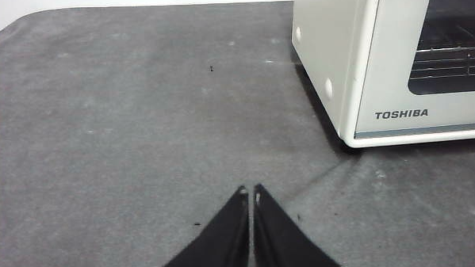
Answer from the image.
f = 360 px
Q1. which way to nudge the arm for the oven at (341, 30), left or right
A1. Right

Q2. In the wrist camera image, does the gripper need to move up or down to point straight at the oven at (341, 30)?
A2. Up

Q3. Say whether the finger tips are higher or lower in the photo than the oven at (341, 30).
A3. Lower

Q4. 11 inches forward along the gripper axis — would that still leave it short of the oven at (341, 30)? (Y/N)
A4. N

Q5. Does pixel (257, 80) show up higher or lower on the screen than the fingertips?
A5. Higher

